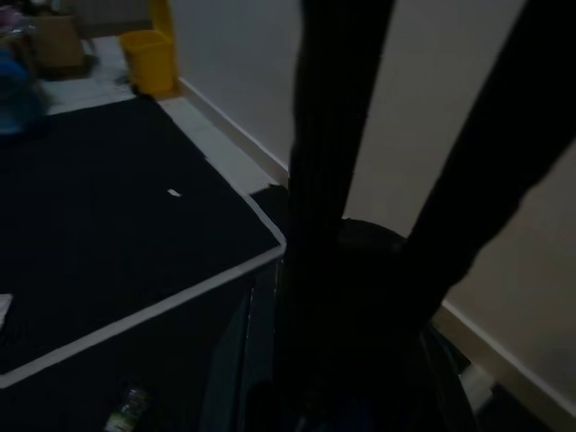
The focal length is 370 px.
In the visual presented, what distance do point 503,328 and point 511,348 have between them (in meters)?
0.044

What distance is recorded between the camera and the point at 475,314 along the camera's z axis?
792 mm

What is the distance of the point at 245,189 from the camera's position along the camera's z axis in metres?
1.209

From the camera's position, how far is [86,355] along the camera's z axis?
78.4 centimetres

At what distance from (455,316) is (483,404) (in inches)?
7.21

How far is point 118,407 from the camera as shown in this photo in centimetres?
71.1

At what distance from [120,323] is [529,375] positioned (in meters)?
0.891

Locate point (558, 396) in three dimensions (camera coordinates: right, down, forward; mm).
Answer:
(526, 355, 700)

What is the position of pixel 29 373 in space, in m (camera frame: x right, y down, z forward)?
(-0.535, 0.330, 0.747)

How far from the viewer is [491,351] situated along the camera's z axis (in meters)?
0.776

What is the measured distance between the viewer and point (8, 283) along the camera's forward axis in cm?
88.4

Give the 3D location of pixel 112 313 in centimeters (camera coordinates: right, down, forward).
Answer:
(-41.7, 23.5, 85.7)

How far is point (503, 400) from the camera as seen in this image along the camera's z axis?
76.4cm

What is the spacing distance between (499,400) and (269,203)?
0.781 metres

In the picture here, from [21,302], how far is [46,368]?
0.193 meters

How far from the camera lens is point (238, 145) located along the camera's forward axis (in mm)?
1384

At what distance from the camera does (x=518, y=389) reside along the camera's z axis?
0.753 m
